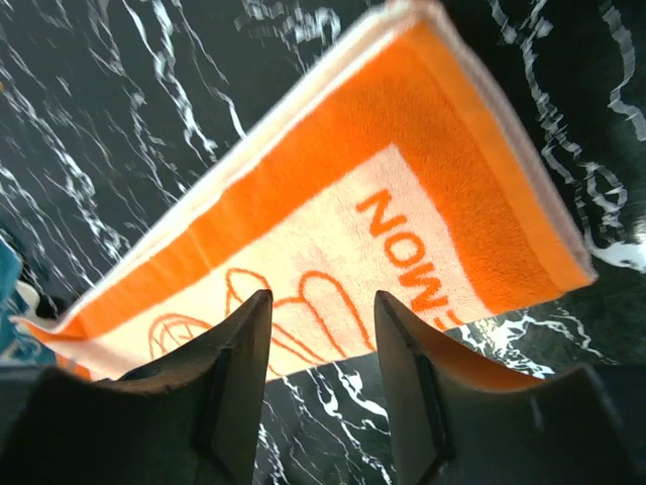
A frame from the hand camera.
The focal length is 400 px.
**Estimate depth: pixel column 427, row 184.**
22.2cm

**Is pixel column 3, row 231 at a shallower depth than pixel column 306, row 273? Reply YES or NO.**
NO

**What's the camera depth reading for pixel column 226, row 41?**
26.7cm

